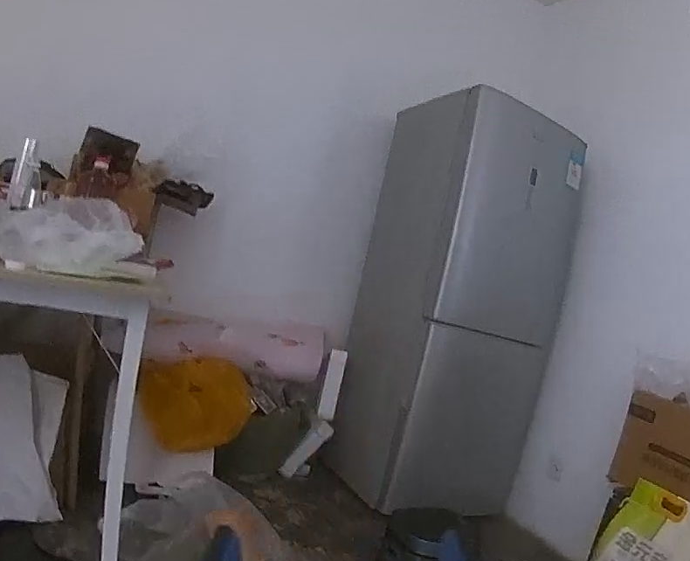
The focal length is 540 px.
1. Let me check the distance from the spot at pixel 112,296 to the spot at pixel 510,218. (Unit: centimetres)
~144.9 centimetres
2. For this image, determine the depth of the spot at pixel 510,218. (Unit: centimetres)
185.9 centimetres, roughly.
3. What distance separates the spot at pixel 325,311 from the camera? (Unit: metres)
Depth: 2.223 metres.
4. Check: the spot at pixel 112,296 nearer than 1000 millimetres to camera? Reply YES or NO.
YES
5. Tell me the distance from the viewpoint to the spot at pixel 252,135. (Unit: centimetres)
The depth is 207.0 centimetres.
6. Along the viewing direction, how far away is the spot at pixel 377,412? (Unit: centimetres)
Around 191.8 centimetres.
